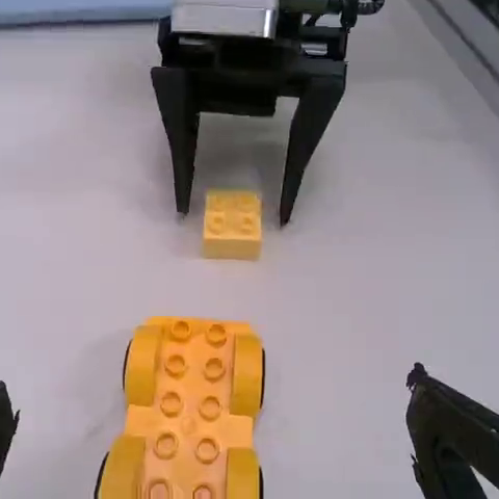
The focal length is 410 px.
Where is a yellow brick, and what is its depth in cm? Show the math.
Location: (231, 224)
Endpoints: (232, 189), (232, 259)
Size in the image = 259 - 189 = 70 px
Actual size ~ 4.1 cm
Distance from the camera = focal length * actual size / size in the image = 410 * 4.1 / 70 = 24.0 cm
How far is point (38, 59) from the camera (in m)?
0.359
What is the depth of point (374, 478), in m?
0.170
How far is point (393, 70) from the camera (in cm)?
35.2
